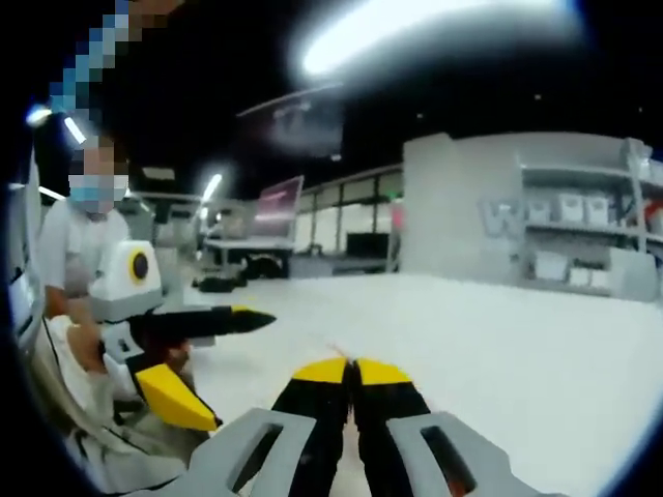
Query: i need the depth for pixel [410, 250]
Result: Approximately 292 cm.
Query: What's the 3D distance pixel [200, 210] to pixel [410, 250]?
Result: Just about 455 cm.
Query: Where along the depth axis is pixel [457, 346], counting from the camera?
Result: Around 29 cm.
Query: Is pixel [385, 77] further back in the scene than pixel [349, 191]? Yes or no?
Result: no
Query: Between pixel [366, 71] and pixel [200, 210], what's closest to the camera?
Result: It's pixel [366, 71].
Query: What's the range from the camera to pixel [270, 360]?
Result: That's 23 cm.
Query: Can you estimate how far pixel [385, 77] is from pixel [270, 360]?
Result: My estimate is 288 cm.
Query: I need the actual distance from pixel [349, 191] to pixel [366, 71], not the on-screen one.
Result: It comes to 267 cm.
